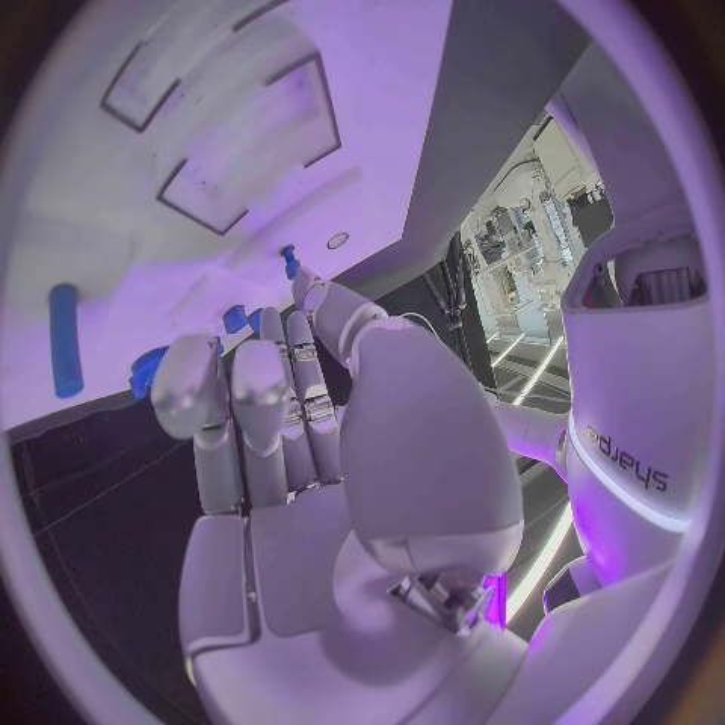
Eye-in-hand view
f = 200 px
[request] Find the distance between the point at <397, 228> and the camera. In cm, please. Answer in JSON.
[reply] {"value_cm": 22.8}
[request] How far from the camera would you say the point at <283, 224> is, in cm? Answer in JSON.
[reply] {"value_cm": 12.0}
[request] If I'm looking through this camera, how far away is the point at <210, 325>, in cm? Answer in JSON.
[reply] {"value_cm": 18.0}
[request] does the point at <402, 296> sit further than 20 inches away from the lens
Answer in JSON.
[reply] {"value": true}
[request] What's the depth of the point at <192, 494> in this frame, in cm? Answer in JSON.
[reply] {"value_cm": 55.4}
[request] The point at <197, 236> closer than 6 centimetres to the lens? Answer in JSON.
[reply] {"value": false}
